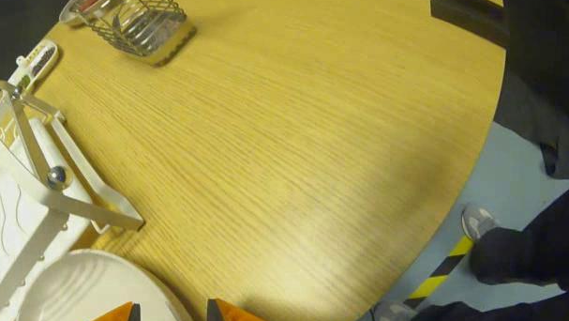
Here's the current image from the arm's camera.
Camera-to-spot at x=145, y=265 range (millimeters)? Tell me briefly.
Looks like 177 mm.

Which one is farther, camera-wise: the spot at x=284, y=239 or the spot at x=208, y=113? Tell me briefly.
The spot at x=208, y=113 is the farther one.

Give an estimate of the distance between the white plate at x=77, y=306 and the wooden table at x=295, y=118. Use millimeters. Tell me briefly.
That's roughly 223 mm.

What distance separates the wooden table at x=295, y=118 from the camera (millimeters)? Tell me briefly.
Around 197 mm.

